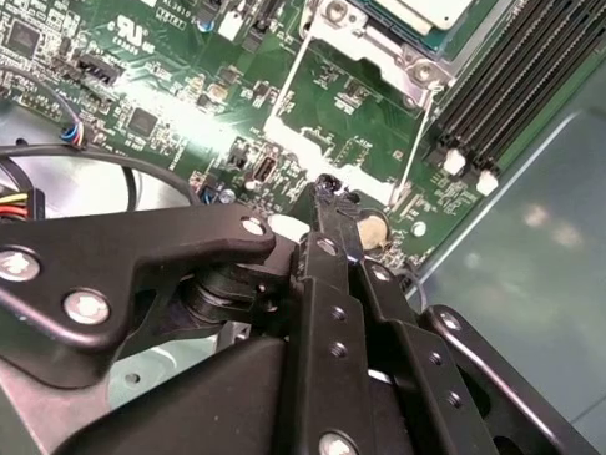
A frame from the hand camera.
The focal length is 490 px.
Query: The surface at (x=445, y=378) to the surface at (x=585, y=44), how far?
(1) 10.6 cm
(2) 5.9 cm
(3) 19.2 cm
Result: 3
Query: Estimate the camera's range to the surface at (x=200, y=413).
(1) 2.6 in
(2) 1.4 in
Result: 1
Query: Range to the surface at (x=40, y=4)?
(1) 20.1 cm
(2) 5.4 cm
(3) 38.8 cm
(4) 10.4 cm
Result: 1
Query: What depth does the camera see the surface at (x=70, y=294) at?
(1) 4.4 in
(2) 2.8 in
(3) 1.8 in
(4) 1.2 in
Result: 2
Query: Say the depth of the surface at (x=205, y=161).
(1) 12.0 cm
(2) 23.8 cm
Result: 2
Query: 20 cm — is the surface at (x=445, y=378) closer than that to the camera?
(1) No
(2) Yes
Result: 2
